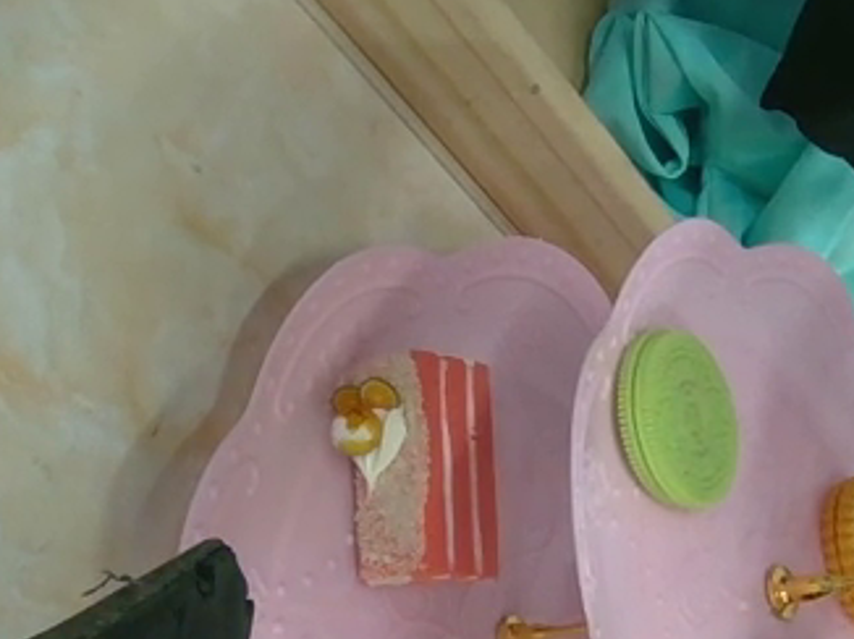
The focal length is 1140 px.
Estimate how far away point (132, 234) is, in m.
0.30
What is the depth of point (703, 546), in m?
0.28
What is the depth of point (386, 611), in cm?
33.0
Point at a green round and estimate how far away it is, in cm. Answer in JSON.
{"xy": [674, 394], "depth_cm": 27.5}
